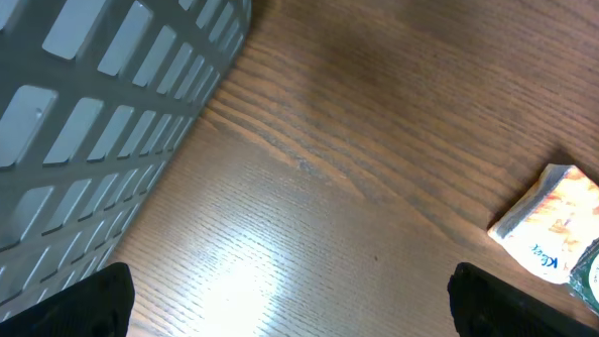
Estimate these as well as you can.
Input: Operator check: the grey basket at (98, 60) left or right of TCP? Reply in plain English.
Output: From what I can see, left.
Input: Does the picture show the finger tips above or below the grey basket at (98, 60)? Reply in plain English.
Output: The finger tips appear below the grey basket at (98, 60) in the picture.
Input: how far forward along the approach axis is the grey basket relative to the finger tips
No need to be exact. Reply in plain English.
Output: About 0.05 meters along the axis.
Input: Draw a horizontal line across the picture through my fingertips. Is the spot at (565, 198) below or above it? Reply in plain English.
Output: In the picture, the spot at (565, 198) is above the fingertips.
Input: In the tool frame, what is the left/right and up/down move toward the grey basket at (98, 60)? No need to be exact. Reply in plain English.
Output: It's 0.07 meters left and 0.06 meters up.
